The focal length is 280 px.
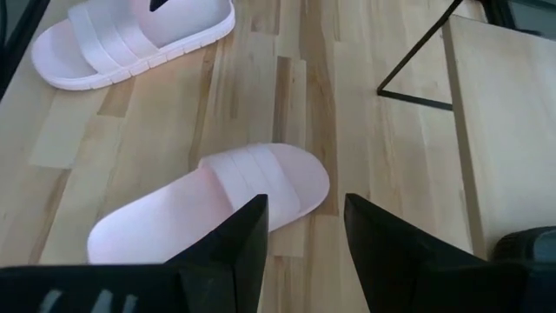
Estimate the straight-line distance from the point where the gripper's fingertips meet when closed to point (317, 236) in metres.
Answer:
0.234

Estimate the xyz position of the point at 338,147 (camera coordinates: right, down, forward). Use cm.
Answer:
(7.3, -1.3, 37.8)

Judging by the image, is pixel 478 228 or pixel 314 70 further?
pixel 314 70

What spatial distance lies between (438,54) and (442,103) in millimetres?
102

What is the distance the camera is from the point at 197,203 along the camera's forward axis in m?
0.292

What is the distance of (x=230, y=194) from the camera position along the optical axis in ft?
0.861

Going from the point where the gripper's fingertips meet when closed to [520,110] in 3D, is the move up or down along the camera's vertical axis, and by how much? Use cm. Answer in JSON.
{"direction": "up", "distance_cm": 6.2}

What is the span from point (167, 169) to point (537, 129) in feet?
1.237

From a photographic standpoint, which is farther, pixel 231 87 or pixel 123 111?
pixel 231 87

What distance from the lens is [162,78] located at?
36.7 cm

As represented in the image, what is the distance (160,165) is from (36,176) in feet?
0.410

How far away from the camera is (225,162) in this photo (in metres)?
0.280

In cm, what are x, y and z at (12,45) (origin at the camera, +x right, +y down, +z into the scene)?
(-33.7, -13.8, 34.6)

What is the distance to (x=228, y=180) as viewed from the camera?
26.9 cm

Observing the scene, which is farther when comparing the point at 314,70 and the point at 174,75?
the point at 314,70

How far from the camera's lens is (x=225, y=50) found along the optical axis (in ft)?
1.319

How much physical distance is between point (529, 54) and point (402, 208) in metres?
0.215

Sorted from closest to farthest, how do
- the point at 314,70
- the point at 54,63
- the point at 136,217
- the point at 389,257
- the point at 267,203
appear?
the point at 389,257
the point at 267,203
the point at 136,217
the point at 54,63
the point at 314,70

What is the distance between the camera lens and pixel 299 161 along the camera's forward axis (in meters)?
0.324

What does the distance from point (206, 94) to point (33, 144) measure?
0.199 metres

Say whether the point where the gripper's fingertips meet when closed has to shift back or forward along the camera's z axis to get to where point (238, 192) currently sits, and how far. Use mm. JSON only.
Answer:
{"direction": "forward", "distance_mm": 157}

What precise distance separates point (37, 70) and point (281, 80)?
287 mm

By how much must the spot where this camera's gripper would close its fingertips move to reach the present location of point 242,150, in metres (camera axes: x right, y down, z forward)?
(-0.054, -0.025, 0.191)

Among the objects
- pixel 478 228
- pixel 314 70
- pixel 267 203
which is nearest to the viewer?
pixel 267 203

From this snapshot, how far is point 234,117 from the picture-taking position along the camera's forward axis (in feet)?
1.200

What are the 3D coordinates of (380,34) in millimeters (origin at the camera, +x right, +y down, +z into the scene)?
(165, -208, 474)

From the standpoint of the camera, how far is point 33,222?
280mm
